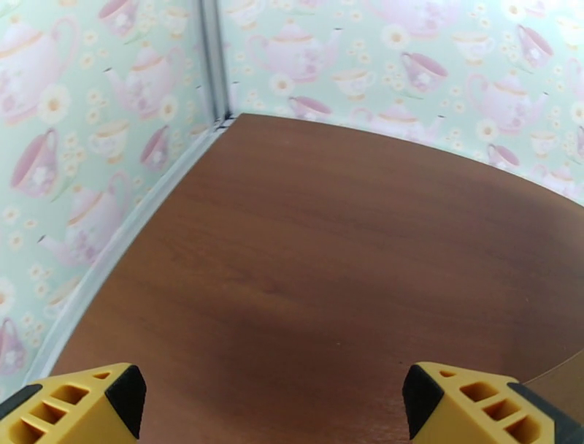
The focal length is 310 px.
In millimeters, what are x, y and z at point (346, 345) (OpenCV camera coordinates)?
(50, 83, 206)

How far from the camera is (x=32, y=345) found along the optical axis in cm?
22.0

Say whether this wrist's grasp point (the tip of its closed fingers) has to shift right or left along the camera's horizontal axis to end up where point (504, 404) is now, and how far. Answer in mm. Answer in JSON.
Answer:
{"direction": "right", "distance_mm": 59}

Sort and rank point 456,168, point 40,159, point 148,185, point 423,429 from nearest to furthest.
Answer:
point 423,429 → point 40,159 → point 456,168 → point 148,185

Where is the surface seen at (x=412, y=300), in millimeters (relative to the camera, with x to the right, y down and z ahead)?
(109, 57, 227)

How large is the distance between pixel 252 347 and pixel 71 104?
0.910ft

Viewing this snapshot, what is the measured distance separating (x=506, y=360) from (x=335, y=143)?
1.040ft

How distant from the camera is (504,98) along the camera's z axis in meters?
0.305

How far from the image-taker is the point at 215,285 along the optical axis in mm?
245

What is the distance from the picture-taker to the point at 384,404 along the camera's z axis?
6.81 inches

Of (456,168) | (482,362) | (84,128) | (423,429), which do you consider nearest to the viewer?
(423,429)

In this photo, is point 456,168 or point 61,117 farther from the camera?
point 456,168

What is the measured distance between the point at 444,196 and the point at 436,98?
6.28 inches

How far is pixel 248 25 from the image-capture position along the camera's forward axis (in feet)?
1.216

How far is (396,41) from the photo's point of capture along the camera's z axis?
0.322 m

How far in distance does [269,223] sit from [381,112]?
0.259 m

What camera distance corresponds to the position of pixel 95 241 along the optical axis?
0.310 m

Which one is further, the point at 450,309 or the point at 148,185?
the point at 148,185

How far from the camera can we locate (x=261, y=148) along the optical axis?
374 millimetres

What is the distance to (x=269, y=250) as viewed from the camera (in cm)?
26.8

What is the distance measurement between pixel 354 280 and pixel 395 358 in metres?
0.074

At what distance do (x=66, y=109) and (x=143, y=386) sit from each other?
269 mm

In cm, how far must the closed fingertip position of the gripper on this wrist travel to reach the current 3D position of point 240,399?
11.6

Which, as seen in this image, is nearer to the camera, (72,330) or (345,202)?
(72,330)

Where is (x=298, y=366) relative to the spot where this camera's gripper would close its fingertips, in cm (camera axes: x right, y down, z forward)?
(1.3, 4.6, 10.7)

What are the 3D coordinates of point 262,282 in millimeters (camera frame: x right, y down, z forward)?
(-12, 42, 246)

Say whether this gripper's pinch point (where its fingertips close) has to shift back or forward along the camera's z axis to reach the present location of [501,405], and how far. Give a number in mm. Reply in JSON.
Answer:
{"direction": "back", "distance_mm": 37}
